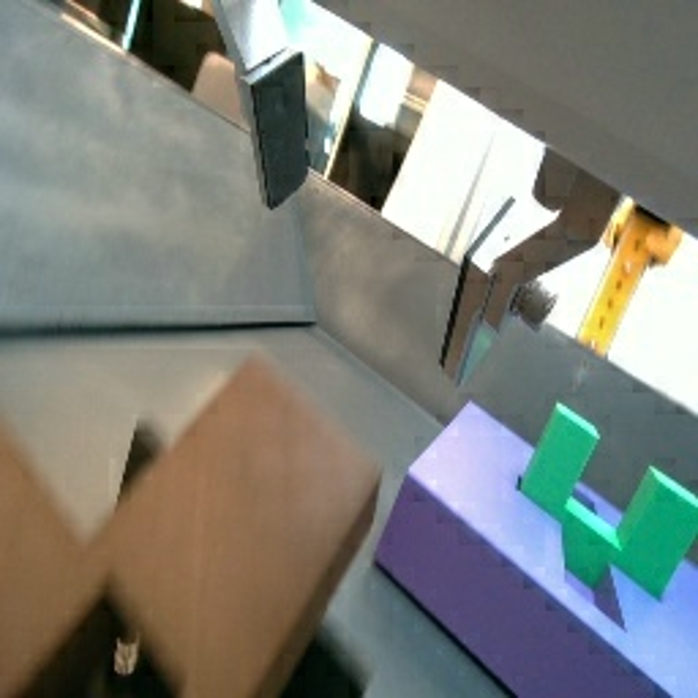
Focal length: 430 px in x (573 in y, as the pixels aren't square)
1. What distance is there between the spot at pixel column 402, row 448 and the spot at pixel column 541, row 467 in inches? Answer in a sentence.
It comes to 5.7 inches.
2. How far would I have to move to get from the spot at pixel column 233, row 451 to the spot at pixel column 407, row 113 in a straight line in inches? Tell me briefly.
Approximately 99.1 inches.
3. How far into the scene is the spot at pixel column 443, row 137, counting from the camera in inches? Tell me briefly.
Depth: 25.3 inches.
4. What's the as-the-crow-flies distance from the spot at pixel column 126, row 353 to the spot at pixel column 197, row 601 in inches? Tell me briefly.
About 9.6 inches apart.
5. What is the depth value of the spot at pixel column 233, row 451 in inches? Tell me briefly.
Around 5.5 inches.
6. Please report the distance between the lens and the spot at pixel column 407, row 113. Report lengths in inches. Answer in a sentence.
The spot at pixel column 407, row 113 sits about 94.5 inches away.
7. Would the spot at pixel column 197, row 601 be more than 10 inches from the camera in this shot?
No.
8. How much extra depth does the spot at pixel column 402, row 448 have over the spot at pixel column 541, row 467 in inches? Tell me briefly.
Looks like 4.6 inches.
